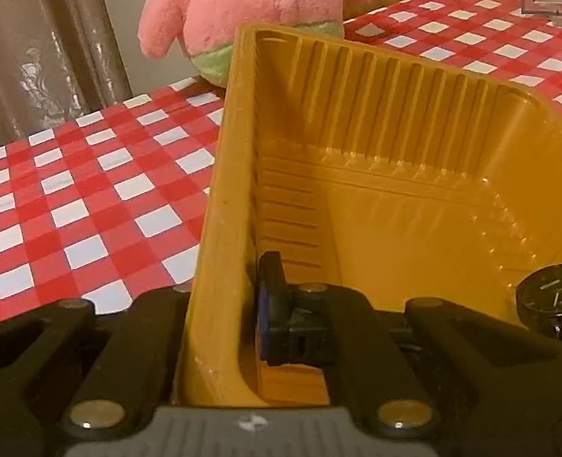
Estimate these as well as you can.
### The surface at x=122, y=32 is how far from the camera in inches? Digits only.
44

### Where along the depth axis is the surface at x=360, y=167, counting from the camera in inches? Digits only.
12

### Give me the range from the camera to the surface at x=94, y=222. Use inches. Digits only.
14

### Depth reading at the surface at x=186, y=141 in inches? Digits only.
17

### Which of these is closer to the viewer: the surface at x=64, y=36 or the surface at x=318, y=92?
surface at x=318, y=92

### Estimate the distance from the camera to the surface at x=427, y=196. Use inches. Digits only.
12

